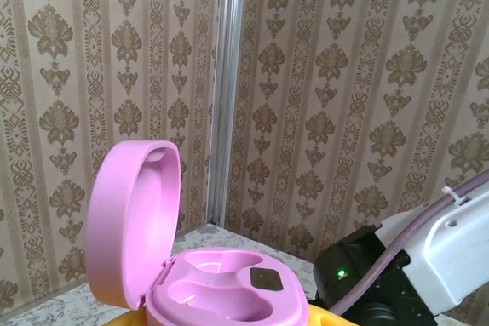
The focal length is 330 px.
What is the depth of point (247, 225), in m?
0.931
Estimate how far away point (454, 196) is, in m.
0.227
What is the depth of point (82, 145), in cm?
59.4
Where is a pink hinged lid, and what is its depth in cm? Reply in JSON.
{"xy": [149, 174], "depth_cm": 10.3}
